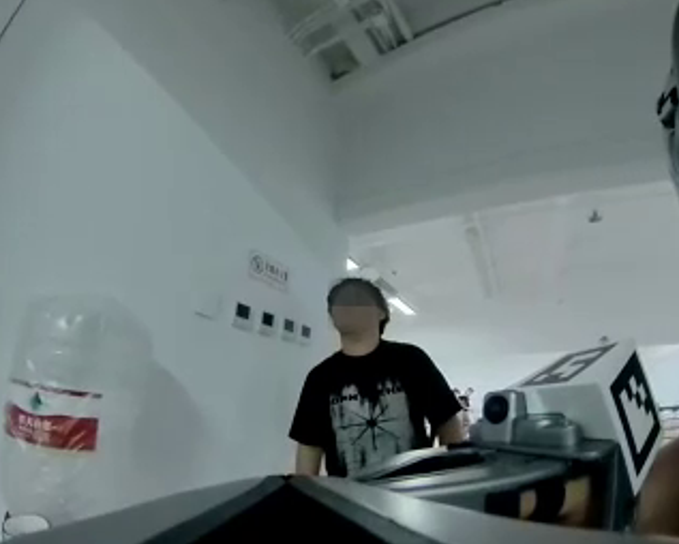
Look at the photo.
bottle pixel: x=54, y=410
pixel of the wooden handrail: Wooden handrail not found.
